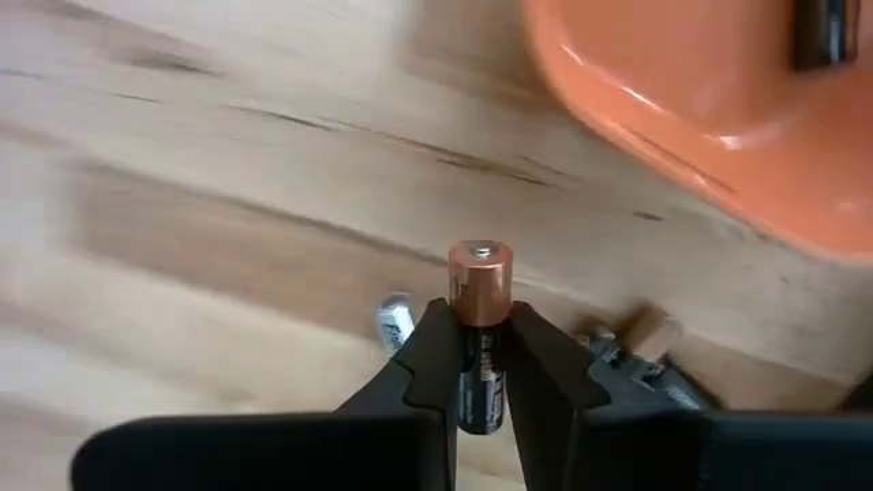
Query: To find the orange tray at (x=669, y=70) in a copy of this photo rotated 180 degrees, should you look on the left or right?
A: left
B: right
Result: A
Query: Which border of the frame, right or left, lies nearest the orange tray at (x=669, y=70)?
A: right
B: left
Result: A
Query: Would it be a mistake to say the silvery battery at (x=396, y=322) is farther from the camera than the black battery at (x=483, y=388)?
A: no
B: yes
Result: A
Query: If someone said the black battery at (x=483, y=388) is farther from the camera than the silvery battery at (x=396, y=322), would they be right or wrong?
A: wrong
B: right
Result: A
